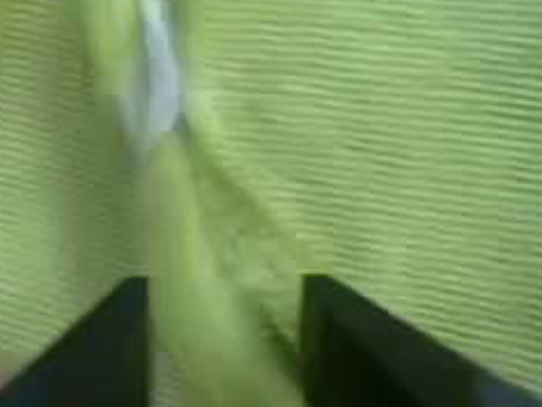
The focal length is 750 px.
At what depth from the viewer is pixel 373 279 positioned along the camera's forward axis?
0.551ft

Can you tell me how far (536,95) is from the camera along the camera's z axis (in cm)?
16.6

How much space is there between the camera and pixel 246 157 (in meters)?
0.165

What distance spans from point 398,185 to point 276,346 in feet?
0.144

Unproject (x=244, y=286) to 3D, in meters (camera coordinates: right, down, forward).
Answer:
(-0.006, 0.018, 0.165)

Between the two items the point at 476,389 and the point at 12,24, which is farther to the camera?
the point at 12,24

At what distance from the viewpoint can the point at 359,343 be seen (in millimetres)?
83

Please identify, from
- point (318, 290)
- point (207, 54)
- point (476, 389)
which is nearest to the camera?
point (476, 389)

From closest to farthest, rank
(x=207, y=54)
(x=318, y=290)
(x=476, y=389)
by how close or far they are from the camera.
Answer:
(x=476, y=389) → (x=318, y=290) → (x=207, y=54)

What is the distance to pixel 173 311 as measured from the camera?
162 millimetres

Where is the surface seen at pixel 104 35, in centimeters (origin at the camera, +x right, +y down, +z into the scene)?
(-3.7, -3.7, 15.9)

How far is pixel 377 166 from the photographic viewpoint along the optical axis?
16.7 cm

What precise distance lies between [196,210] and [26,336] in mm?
51

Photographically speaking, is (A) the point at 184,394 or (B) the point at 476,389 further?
(A) the point at 184,394

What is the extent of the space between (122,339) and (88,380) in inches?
0.44

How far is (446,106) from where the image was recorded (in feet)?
0.545

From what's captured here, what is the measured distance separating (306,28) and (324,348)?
0.300 feet

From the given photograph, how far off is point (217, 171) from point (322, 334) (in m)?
0.075

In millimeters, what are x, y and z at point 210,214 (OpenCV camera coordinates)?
(-14, 2, 165)

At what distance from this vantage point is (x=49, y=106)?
167 mm

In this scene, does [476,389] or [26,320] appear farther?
[26,320]

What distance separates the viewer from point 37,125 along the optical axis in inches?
6.60

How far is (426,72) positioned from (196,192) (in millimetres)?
56
